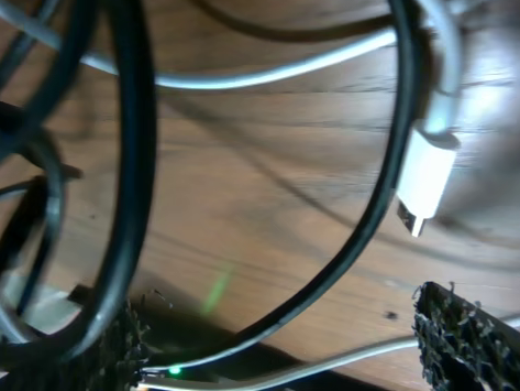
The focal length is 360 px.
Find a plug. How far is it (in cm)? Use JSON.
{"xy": [432, 148], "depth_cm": 7.8}
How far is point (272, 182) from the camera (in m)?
0.120
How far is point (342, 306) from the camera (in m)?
0.166
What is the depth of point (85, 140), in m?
0.156
